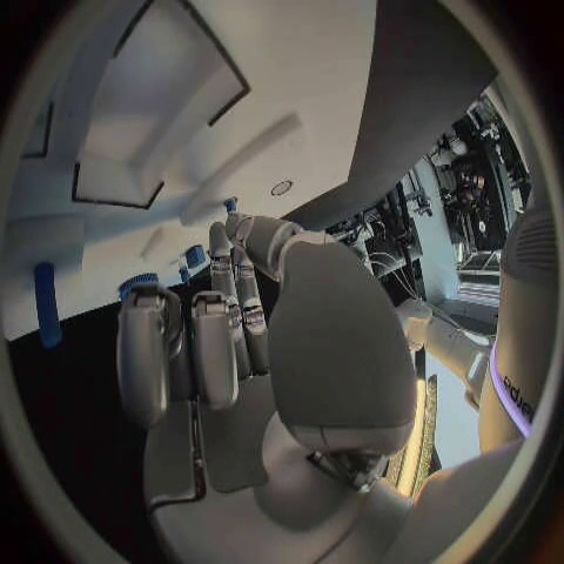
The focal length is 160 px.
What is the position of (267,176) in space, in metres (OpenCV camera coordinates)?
(-0.008, -0.067, 0.116)

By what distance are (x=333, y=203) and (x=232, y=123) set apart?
28.0 cm

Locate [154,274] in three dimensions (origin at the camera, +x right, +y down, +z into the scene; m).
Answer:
(-0.176, -0.008, 0.186)

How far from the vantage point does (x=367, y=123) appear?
95mm

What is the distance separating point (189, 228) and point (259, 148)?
89 millimetres

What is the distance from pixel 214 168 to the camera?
8.4cm

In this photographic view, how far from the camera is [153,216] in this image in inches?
3.57

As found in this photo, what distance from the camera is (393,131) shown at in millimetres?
109

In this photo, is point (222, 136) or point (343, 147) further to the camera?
point (343, 147)

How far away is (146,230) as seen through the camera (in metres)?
0.10

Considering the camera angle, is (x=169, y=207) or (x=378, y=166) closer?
(x=169, y=207)

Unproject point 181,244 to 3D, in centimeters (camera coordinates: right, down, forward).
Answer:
(-10.5, -3.2, 15.2)

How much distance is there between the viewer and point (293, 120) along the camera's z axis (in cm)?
7.6

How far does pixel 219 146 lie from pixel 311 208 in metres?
0.22

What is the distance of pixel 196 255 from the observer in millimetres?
165

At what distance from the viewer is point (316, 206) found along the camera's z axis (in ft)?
0.88

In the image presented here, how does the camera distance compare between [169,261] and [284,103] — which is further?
[169,261]

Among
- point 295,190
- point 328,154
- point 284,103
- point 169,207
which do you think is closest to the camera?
point 284,103

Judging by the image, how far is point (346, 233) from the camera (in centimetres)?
144.2

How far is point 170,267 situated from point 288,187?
183 mm

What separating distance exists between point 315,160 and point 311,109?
57mm

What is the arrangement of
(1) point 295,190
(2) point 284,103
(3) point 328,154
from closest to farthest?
(2) point 284,103, (3) point 328,154, (1) point 295,190
